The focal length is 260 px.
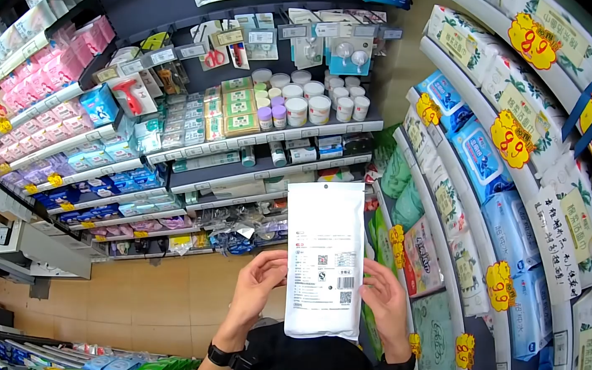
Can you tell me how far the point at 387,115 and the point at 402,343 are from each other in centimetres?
102.1

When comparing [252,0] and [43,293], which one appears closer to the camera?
[252,0]

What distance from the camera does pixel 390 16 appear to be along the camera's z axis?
818 mm

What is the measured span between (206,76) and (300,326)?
3.022 ft

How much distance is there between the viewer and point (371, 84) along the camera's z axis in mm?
1205

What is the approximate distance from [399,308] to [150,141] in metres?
0.90

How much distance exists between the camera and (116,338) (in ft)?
4.24

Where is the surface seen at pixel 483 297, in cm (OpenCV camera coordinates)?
(44.7, 24.2, 43.7)

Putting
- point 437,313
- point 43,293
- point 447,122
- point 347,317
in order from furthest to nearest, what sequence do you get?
1. point 43,293
2. point 437,313
3. point 447,122
4. point 347,317

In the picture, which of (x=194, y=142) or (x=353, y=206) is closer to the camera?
(x=353, y=206)

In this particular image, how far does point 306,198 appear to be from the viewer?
18.55 inches

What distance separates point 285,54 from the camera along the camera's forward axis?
32.47 inches

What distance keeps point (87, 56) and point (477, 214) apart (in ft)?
3.65

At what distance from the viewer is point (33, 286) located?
1.30 m

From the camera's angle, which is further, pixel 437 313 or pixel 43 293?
pixel 43 293

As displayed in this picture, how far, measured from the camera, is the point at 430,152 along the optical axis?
65.5 centimetres

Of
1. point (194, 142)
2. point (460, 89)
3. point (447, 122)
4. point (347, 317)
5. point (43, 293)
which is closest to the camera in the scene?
point (347, 317)

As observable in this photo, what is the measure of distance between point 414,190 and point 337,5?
663mm

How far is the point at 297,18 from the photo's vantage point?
669mm

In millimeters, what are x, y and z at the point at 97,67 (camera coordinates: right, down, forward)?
(-602, -392, 570)

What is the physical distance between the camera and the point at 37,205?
90.5 centimetres

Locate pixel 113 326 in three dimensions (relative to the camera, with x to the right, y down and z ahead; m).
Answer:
(-1.323, 1.042, 1.340)

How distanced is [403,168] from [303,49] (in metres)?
0.53
